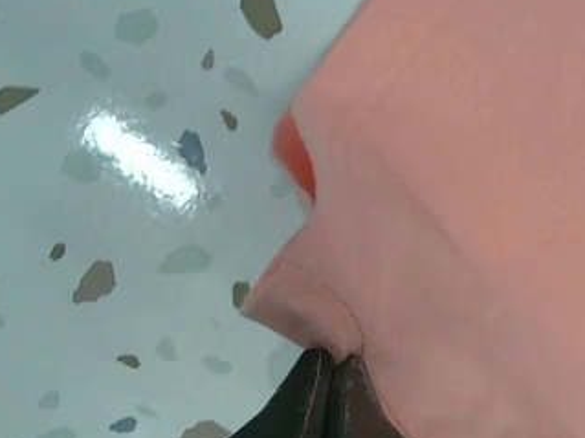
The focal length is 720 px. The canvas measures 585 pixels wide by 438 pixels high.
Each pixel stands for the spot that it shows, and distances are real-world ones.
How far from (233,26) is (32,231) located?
106mm

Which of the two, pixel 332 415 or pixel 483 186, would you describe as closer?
pixel 332 415

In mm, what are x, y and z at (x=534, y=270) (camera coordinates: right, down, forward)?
(94, 20, 270)

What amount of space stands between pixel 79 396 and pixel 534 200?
19.3 centimetres

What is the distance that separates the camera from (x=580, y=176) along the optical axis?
10.24 inches

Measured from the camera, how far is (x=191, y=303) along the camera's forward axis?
0.910 feet

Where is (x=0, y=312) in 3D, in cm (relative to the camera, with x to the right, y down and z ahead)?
(-11.0, 3.6, 28.3)

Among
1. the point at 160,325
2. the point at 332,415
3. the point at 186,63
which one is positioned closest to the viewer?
the point at 332,415

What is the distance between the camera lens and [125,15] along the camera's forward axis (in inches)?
10.16

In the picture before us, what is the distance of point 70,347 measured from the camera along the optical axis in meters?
0.284

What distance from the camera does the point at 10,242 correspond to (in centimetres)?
27.7

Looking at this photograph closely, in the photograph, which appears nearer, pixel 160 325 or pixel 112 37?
pixel 112 37

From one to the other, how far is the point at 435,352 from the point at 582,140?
9.9 cm

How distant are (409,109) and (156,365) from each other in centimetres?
13.8

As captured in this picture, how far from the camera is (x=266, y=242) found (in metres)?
0.271

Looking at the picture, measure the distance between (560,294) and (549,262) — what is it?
0.014 meters

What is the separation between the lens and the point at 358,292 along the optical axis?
0.273m

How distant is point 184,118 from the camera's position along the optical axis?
0.264 meters

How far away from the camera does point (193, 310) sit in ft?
0.912

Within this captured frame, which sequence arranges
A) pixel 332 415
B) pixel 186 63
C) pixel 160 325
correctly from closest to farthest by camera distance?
pixel 332 415 < pixel 186 63 < pixel 160 325

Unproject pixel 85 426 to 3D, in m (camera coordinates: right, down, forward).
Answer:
(-0.082, 0.083, 0.291)

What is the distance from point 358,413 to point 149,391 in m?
0.197

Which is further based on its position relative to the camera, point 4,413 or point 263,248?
point 4,413
